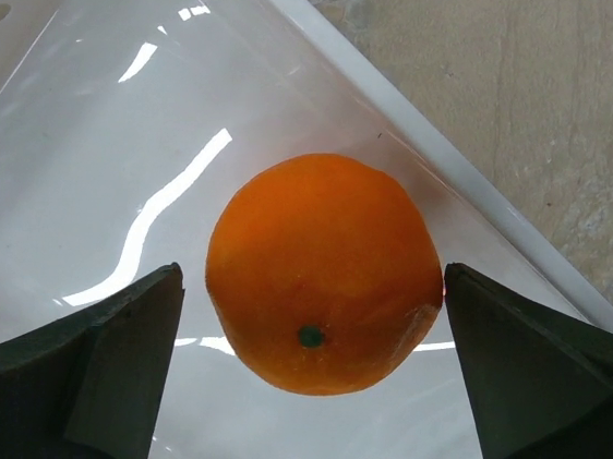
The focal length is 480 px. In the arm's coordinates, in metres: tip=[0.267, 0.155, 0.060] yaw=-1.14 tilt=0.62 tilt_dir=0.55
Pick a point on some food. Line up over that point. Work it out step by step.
Food: pixel (325, 273)
Where the gripper would land: (313, 287)
Gap right in the image: about 0.006 m
Gap up in the image: about 0.015 m
Image right, in the arm's axes = (cos(yaw), sin(yaw)) = (cos(-1.14), sin(-1.14)) = (0.418, -0.909)
Image up, in the arm's axes = (-sin(yaw), cos(yaw)) = (0.909, 0.418)
Move = gap right * image right + gap up * image up = 0.006 * (0.418, -0.909) + 0.015 * (0.909, 0.418) = (0.016, 0.001) m
Goal = tip + move = (0.267, 0.155) + (0.016, 0.001) = (0.283, 0.156) m
Distance to move = sqrt(0.016^2 + 0.001^2) = 0.016 m
Lined up before moving (within 0.02 m)? 0.016 < 0.02, so yes
